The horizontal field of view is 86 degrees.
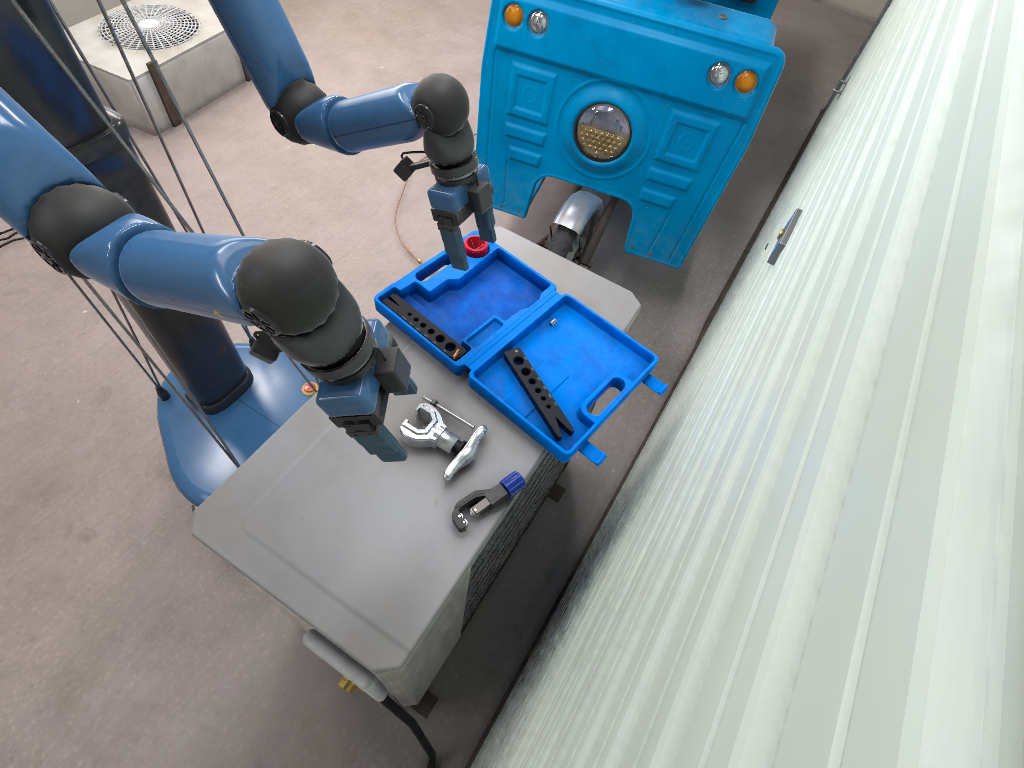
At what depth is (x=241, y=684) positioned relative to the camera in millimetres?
1447

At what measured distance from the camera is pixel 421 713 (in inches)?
57.07

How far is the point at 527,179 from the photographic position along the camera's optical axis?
210.6 cm

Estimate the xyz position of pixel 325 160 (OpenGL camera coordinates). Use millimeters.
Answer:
(-904, 1083, -2673)

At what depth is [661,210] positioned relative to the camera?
2.022 metres

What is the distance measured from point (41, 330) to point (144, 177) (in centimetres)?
136.1

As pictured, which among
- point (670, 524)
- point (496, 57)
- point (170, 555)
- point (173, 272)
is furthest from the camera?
point (496, 57)

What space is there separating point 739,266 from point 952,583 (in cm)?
266.2

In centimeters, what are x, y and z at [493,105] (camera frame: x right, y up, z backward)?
(-6.7, 100.2, -198.3)

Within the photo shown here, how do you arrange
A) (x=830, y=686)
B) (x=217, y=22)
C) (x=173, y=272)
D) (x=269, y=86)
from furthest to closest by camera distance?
(x=217, y=22) → (x=269, y=86) → (x=173, y=272) → (x=830, y=686)

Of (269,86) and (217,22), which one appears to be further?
(217,22)

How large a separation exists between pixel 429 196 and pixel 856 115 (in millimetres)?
916

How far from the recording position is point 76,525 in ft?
5.324

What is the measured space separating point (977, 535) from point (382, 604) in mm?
809

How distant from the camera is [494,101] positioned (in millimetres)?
1974

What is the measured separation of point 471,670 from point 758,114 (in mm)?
1888

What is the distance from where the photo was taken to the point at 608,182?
202.0cm

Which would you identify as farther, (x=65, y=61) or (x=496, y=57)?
(x=496, y=57)

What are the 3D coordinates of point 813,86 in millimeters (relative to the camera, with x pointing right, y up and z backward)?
(1979, 1952, -3618)

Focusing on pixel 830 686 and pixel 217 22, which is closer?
pixel 830 686

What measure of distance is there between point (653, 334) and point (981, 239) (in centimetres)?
209.5

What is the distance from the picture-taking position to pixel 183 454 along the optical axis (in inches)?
58.89

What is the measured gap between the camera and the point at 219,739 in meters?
1.377
